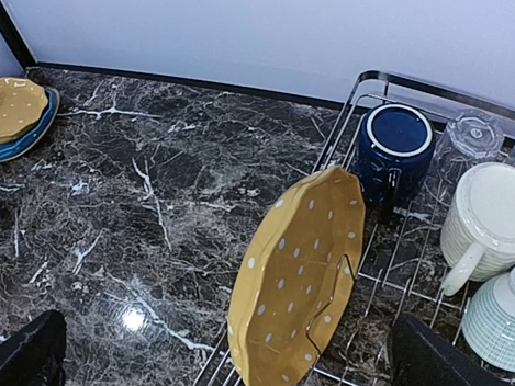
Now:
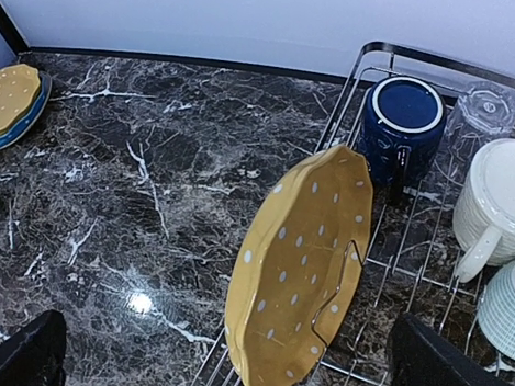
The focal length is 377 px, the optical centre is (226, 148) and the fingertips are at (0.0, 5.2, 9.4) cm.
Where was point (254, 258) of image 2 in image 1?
[256, 265]
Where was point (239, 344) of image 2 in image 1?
[242, 344]
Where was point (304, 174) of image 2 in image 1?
[303, 192]
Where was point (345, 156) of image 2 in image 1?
[340, 176]
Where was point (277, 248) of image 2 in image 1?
[277, 257]
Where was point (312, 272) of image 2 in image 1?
[307, 283]
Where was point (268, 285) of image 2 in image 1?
[268, 291]
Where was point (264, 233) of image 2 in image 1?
[265, 243]
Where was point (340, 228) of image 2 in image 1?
[334, 244]
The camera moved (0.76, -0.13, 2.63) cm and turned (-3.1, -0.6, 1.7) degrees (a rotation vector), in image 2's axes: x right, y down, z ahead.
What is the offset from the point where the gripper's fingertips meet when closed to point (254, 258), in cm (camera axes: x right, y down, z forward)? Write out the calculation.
In image 1: (256, 265)
Lens distortion: too large to triangulate
Depth ≈ 19.4 cm
Right of the camera ≈ 1.5 cm
Down from the camera ≈ 5.8 cm
Offset = (right, down, depth) - fingertips = (1.5, 5.8, 19.4) - (0.0, 5.2, 9.4) = (1.5, 0.6, 10.0) cm
Between the fingers? no
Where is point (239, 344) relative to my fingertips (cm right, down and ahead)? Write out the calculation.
In image 1: (242, 344)
Lens distortion: large, but it has little effect on this depth
Without the rotation = (242, 344) rotated by (3.1, 0.6, -1.7) degrees = (251, 318)
Parallax in y = 318 - 344 = -26 px
Pixels from centre = 318 - 148 = 170 px
Depth = (focal length * move down - pixels from centre * move ahead) / parallax = (377 * (-0.13) - 170 * 2.63) / (-26) = (-49.01 - 447.1) / (-26) = -496.11 / (-26) = 19.1 cm
Right of the camera ≈ 0.8 cm
Down from the camera ≈ 11.0 cm
Offset = (right, down, depth) - fingertips = (0.8, 11.0, 19.1) - (0.0, 5.2, 9.4) = (0.8, 5.8, 9.7) cm
Between the fingers? no
